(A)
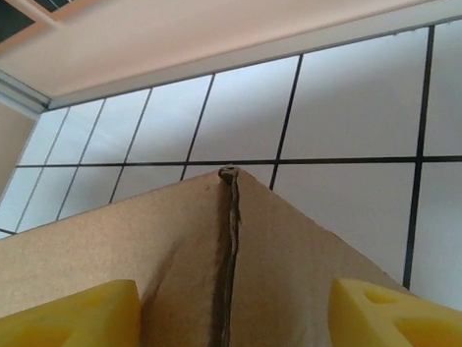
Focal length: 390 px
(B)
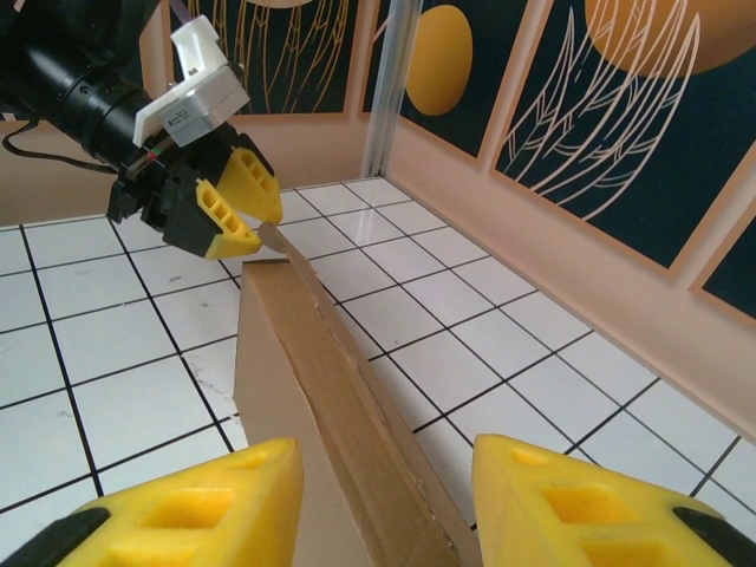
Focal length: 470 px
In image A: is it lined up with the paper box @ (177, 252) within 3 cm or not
yes
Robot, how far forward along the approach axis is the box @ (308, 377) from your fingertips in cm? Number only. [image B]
15.3
